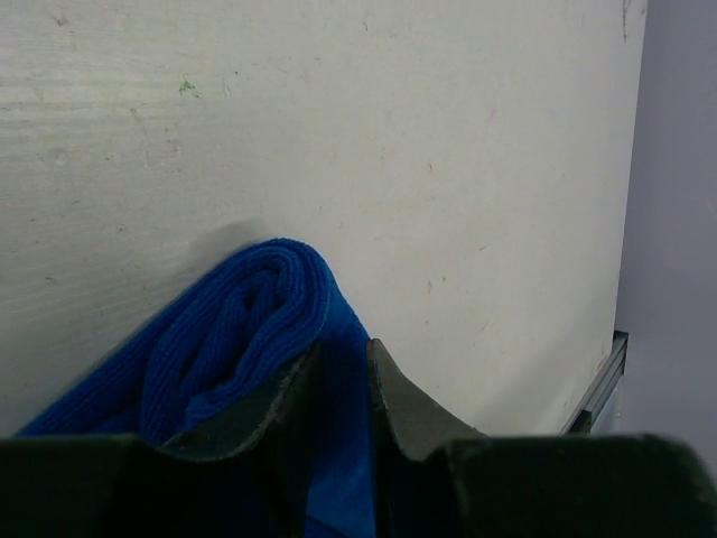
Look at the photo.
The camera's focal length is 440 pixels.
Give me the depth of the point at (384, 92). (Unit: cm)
19.4
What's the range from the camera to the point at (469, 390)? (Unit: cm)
30.6
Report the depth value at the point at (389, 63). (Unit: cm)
19.2
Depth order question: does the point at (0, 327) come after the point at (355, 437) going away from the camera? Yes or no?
no
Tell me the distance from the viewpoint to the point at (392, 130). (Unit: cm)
20.1
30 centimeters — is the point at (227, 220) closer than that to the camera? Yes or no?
yes
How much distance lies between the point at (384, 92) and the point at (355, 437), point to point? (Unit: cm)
14.4
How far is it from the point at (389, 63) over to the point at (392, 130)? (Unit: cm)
2.9
